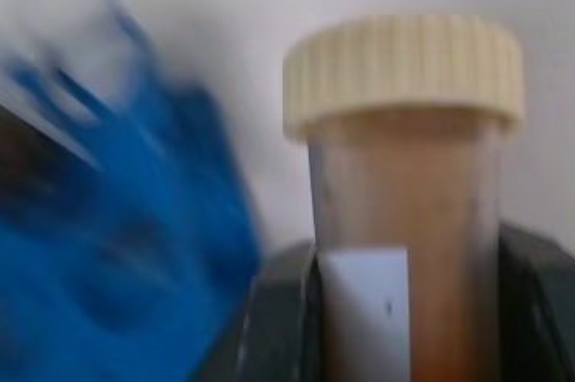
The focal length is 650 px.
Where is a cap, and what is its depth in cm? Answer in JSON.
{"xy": [374, 62], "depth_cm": 7.5}
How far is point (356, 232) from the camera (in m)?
0.080
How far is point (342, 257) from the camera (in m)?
0.081
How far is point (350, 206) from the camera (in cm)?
8.0
